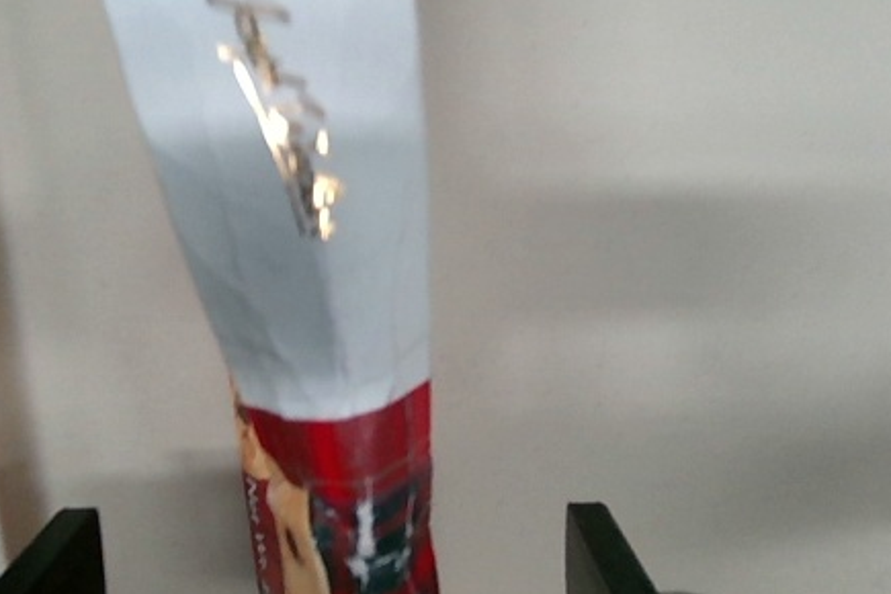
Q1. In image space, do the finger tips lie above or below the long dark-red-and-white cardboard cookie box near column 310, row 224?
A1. Below.

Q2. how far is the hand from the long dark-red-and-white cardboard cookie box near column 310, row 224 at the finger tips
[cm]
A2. 9.1 cm.

